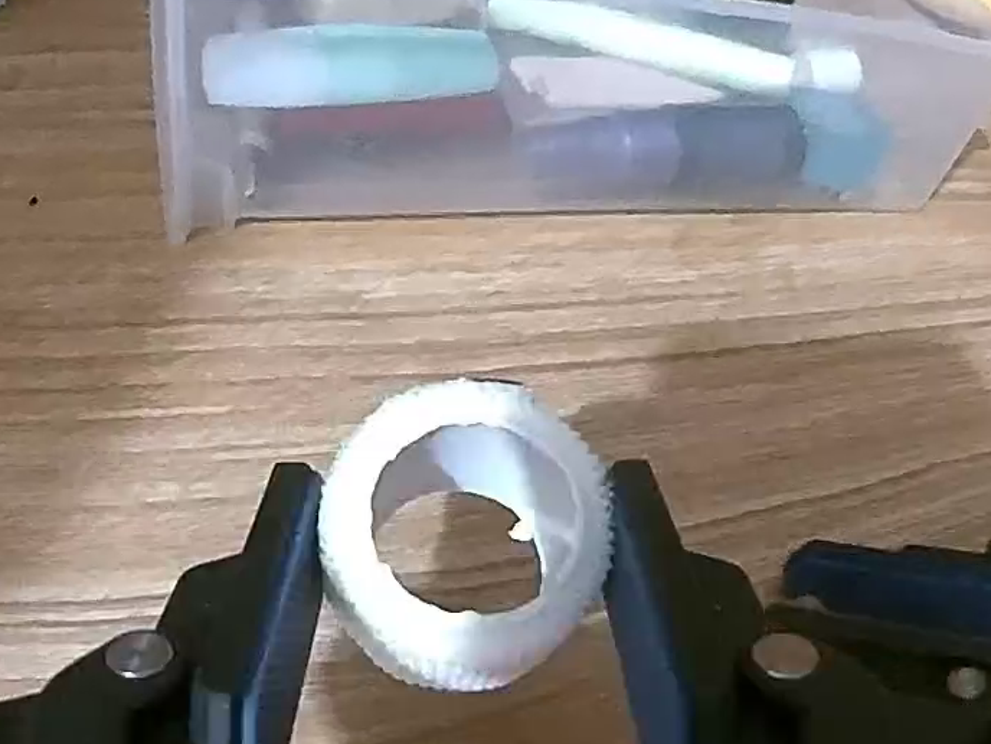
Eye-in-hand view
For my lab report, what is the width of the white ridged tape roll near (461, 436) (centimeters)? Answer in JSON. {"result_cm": 4}
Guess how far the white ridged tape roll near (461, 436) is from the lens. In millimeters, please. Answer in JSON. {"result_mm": 114}
